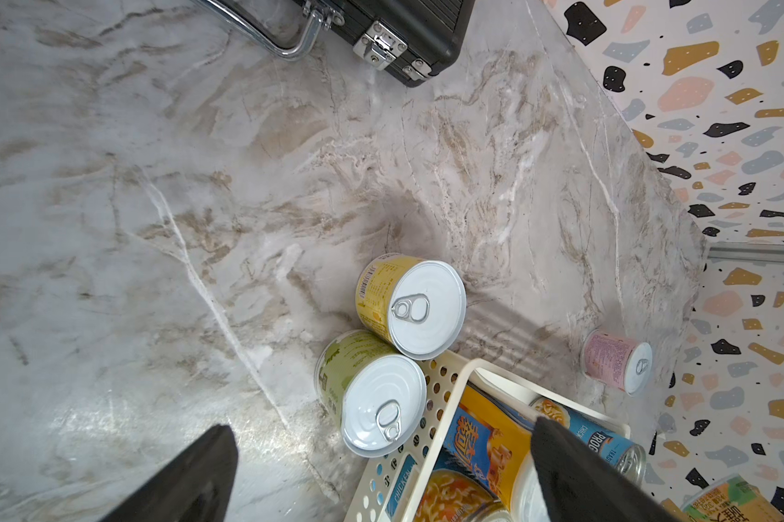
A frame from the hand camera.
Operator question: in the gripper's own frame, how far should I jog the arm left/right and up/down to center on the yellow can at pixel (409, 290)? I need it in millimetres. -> right: 19; down: 34
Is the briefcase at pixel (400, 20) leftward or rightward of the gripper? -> right
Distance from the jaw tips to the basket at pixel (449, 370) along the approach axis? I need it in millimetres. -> 131
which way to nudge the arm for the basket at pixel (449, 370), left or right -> right
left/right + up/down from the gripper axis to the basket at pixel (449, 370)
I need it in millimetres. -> right: 55; down: 103
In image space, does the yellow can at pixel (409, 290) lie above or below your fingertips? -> above
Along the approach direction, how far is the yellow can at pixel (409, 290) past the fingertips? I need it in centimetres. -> 13.8
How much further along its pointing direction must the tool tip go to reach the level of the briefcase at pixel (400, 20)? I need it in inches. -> 7.4
